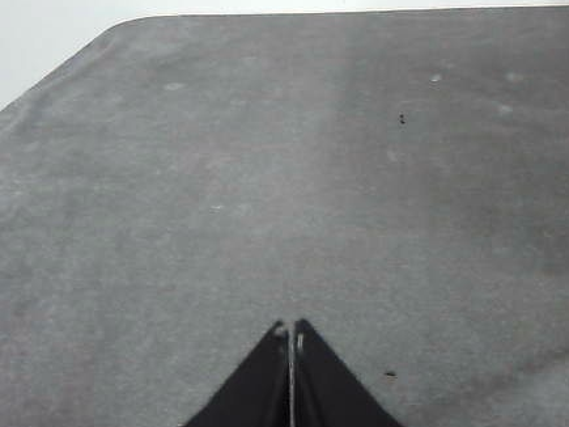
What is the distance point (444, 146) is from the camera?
0.413m

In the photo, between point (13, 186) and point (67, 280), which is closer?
point (67, 280)

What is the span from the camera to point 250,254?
13.05 inches

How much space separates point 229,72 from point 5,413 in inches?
14.84

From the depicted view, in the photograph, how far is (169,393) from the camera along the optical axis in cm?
25.9

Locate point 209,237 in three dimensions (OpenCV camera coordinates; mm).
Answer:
(-43, 14, 347)

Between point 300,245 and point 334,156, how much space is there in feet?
0.330

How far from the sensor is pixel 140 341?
285 mm

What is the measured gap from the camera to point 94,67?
60.2 cm

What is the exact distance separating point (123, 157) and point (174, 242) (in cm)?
11.9

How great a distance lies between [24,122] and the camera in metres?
0.499

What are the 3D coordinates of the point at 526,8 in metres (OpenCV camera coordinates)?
(0.265, -0.225, 0.645)

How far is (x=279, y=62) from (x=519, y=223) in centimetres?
31.3

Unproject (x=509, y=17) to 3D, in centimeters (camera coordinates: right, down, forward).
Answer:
(23.9, -20.8, 62.4)

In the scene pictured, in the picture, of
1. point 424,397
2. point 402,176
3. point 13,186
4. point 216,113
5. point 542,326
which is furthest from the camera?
point 216,113

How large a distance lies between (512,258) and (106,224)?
23.6 cm

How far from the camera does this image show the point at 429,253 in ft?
1.050

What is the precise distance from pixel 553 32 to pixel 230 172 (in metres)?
0.378

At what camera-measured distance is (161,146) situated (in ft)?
1.463

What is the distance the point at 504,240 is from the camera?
1.062 feet

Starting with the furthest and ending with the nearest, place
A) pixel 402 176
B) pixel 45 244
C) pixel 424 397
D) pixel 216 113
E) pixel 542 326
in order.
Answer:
1. pixel 216 113
2. pixel 402 176
3. pixel 45 244
4. pixel 542 326
5. pixel 424 397

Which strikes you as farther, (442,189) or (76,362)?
(442,189)
